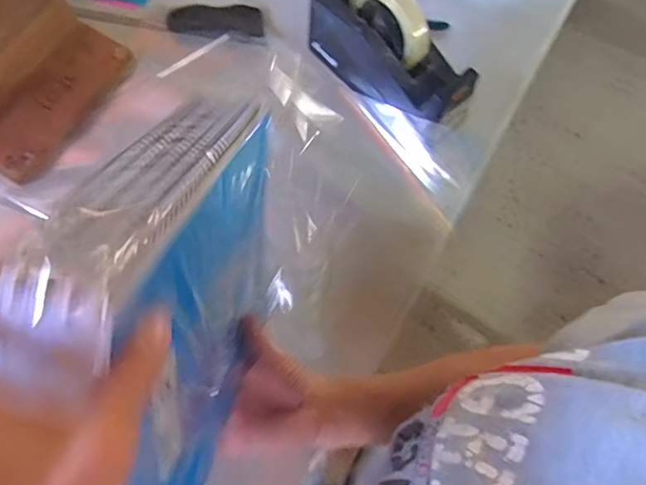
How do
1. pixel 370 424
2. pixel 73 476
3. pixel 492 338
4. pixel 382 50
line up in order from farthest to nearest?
pixel 492 338
pixel 382 50
pixel 370 424
pixel 73 476

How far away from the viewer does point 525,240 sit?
1.423m

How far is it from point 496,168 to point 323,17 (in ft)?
3.342

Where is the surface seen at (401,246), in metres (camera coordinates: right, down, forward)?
(0.085, 0.003, 0.580)

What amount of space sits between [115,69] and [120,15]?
0.302 ft

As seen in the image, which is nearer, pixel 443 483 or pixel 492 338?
pixel 443 483

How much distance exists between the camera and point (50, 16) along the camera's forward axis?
21.38 inches

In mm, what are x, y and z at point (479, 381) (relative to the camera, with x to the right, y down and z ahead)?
(87, 77, 309)

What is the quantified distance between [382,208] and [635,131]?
1.310 metres

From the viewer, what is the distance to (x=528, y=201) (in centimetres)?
145.4

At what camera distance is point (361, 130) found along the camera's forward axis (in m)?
0.567

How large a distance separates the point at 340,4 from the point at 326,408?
15.88 inches

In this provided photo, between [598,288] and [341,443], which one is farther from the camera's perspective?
[598,288]

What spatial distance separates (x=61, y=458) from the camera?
0.167 m

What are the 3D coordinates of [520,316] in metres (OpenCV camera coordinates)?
(0.480, 0.176, 1.343)

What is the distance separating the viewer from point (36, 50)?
21.59 inches

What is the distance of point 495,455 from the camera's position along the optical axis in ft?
0.857

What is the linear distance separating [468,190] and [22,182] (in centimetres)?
49.1

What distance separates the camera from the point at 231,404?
0.415 m

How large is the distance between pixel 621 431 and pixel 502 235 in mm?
1241

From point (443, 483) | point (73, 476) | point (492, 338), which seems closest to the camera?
point (73, 476)

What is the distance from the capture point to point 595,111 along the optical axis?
1535 millimetres

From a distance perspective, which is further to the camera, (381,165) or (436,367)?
(381,165)
